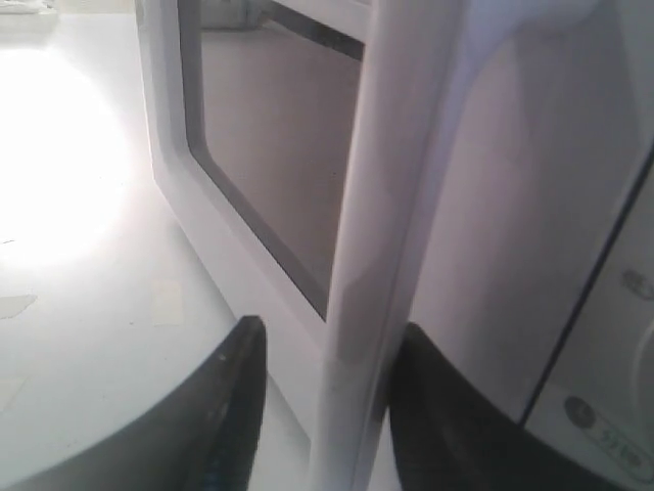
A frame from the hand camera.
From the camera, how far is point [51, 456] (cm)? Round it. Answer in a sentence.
From where the picture was taken, point [51, 456] is about 22 cm away.
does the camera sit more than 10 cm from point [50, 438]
yes
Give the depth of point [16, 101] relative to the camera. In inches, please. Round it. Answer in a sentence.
Point [16, 101] is at a depth of 20 in.
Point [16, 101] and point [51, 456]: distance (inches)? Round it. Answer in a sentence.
Between point [16, 101] and point [51, 456], the distance is 16 in.
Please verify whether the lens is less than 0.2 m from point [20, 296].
no
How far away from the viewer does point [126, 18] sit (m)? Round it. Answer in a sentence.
From the lens, point [126, 18] is about 0.79 m away.
